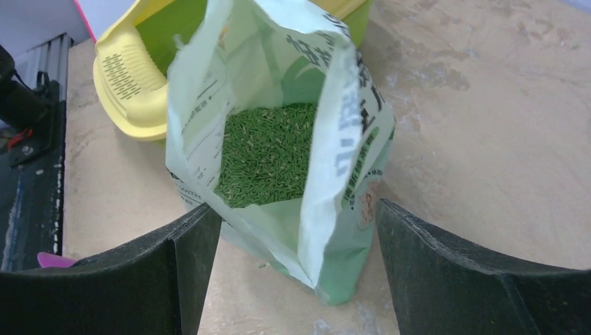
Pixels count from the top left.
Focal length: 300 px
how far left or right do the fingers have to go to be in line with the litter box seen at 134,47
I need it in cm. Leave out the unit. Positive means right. -22.7
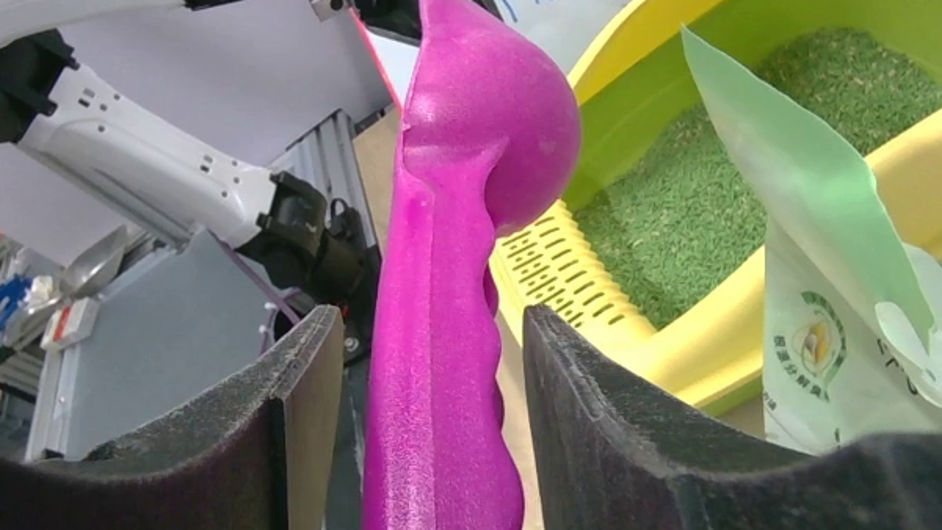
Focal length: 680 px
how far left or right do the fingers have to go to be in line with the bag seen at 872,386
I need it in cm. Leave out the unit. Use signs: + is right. 15.1
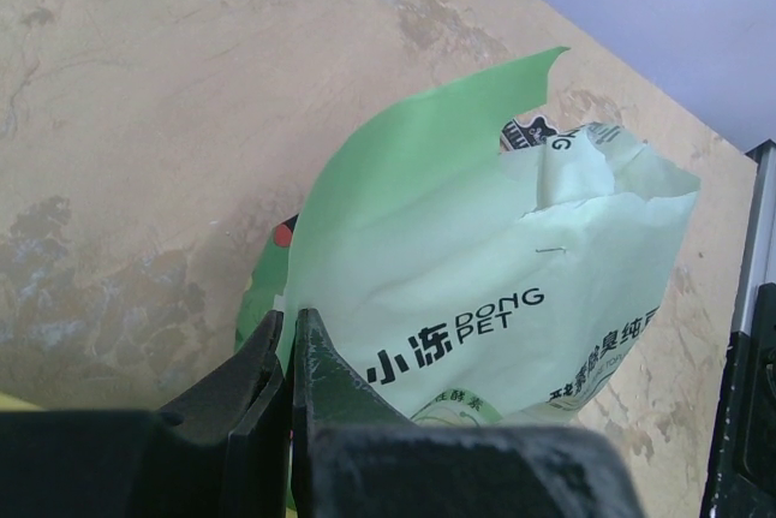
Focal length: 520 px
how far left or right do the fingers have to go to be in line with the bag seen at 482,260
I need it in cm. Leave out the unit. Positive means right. 5.8
